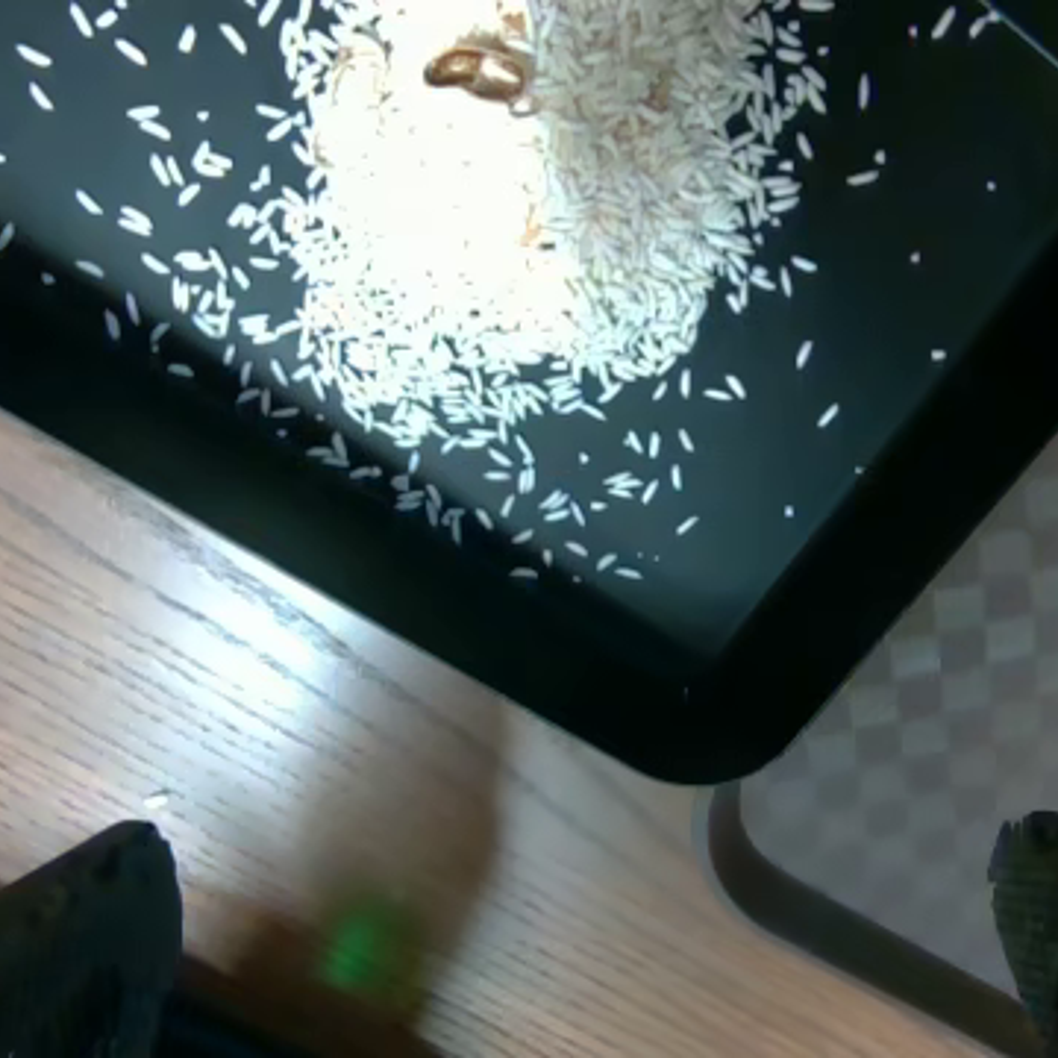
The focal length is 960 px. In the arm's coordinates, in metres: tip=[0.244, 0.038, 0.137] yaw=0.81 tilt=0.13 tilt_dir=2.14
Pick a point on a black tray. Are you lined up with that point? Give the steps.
Black tray: pixel (1015, 295)
Where the gripper would land: (560, 473)
Gap right in the image ≈ 0.104 m
Gap up in the image ≈ 0.044 m
Image right, in the arm's axes = (cos(yaw), sin(yaw)) = (cos(0.81), sin(0.81)) = (0.689, 0.724)
Image up, in the arm's axes = (-sin(yaw), cos(yaw)) = (-0.724, 0.689)
Move = gap right · image right + gap up · image up = 0.104 · (0.689, 0.724) + 0.044 · (-0.724, 0.689) = (0.040, 0.106) m
Target = tip + move = (0.244, 0.038) + (0.040, 0.106) = (0.284, 0.144) m
Distance to move = √(0.040² + 0.106²) = 0.113 m
Lined up (within 0.02 m)? 0.113 ≥ 0.02, so no
